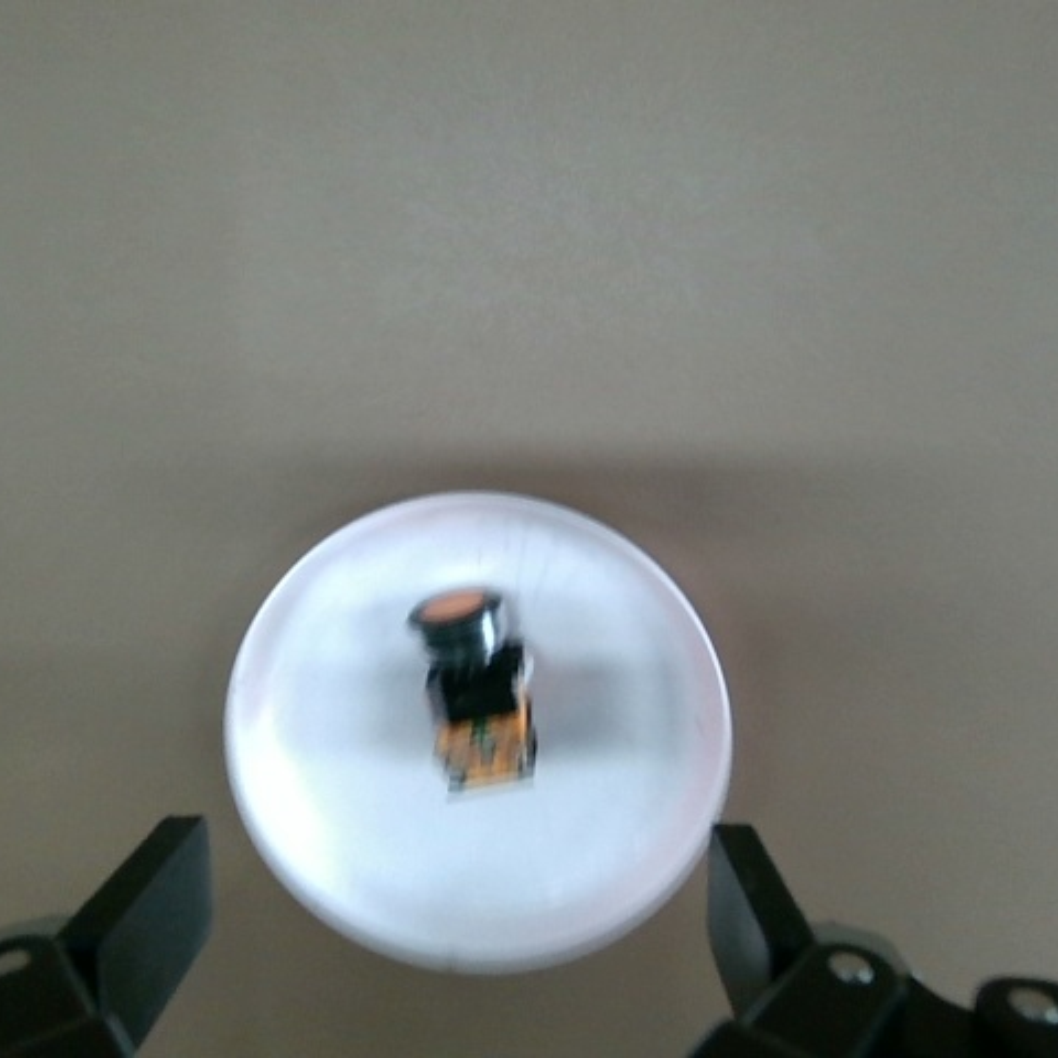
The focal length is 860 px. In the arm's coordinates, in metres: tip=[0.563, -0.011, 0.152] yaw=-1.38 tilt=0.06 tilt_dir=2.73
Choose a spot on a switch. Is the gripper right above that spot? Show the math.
Switch: pixel (474, 695)
Spot straight below the gripper: (502, 636)
Gap right in the picture ≈ -0.010 m
Gap up in the picture ≈ -0.019 m
Picture right, in the arm's axes = (cos(yaw), sin(yaw)) = (cos(-1.38), sin(-1.38)) = (0.190, -0.982)
Picture up, in the arm's axes = (-sin(yaw), cos(yaw)) = (0.982, 0.190)
Move = gap right · picture right + gap up · picture up = -0.010 · (0.190, -0.982) + (-0.019) · (0.982, 0.190) = (-0.021, 0.006) m
Goal = tip + move = (0.563, -0.011) + (-0.021, 0.006) = (0.542, -0.005) m
Length of the move = √((-0.021)² + 0.006²) = 0.022 m
Lined up (within 0.02 m)? 0.022 ≥ 0.02, so no
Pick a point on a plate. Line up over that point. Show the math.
Plate: pixel (322, 836)
Spot straight below the gripper: (502, 636)
Gap right in the picture ≈ -0.074 m
Gap up in the picture ≈ -0.088 m
Picture right, in the arm's axes = (cos(yaw), sin(yaw)) = (cos(-1.38), sin(-1.38)) = (0.190, -0.982)
Picture up, in the arm's axes = (-sin(yaw), cos(yaw)) = (0.982, 0.190)
Move = gap right · picture right + gap up · picture up = -0.074 · (0.190, -0.982) + (-0.088) · (0.982, 0.190) = (-0.100, 0.056) m
Goal = tip + move = (0.563, -0.011) + (-0.100, 0.056) = (0.463, 0.045) m
Length of the move = √((-0.100)² + 0.056²) = 0.115 m
Lined up before the move (within 0.02 m)? 0.115 ≥ 0.02, so no
